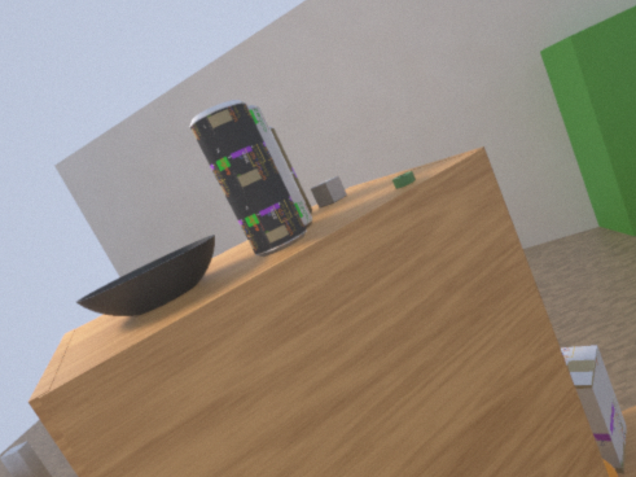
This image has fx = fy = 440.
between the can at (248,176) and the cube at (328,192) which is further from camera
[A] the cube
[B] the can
[A] the cube
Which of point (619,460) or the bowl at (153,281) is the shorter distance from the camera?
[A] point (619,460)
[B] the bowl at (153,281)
[B] the bowl at (153,281)
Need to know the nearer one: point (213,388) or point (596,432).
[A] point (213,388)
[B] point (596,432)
[A] point (213,388)
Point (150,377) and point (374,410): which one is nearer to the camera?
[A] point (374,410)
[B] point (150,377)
[B] point (150,377)
